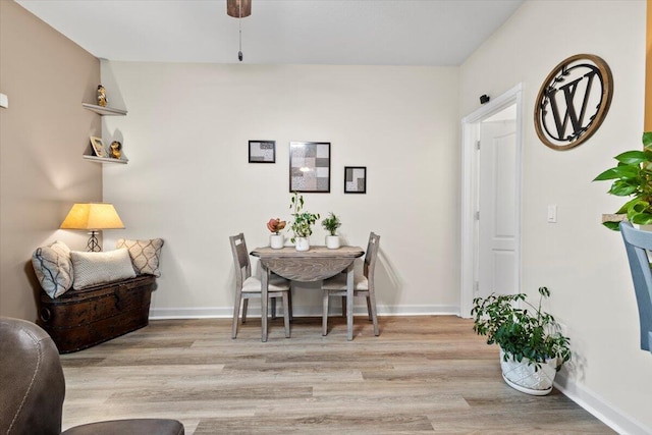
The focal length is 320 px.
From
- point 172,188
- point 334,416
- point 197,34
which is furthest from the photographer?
point 172,188

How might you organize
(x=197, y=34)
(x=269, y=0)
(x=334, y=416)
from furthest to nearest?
(x=197, y=34) > (x=269, y=0) > (x=334, y=416)

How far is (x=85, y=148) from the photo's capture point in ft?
9.90

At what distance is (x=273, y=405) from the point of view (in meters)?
1.80

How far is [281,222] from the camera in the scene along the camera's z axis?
3.08 metres

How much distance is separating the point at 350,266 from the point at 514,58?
2.04 meters

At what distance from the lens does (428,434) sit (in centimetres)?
157

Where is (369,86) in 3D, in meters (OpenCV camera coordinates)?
(0.45, -1.37, 3.32)

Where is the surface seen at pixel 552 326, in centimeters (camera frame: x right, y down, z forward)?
(143, 69, 201)

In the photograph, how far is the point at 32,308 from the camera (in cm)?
246

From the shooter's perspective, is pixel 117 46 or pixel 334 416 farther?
pixel 117 46

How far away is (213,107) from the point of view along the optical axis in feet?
10.7

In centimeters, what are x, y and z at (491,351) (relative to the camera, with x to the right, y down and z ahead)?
(128, 104, 247)

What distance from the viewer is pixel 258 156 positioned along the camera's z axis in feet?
10.8

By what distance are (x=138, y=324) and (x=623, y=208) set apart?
346 cm

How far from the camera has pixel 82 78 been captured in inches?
117

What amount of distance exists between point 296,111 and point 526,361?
2.83m

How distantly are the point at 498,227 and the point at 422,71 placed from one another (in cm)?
176

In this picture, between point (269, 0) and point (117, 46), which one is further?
point (117, 46)

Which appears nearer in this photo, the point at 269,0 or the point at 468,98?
the point at 269,0

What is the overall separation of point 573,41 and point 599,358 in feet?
5.85

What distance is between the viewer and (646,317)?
894 mm

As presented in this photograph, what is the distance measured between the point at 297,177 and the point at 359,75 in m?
1.23
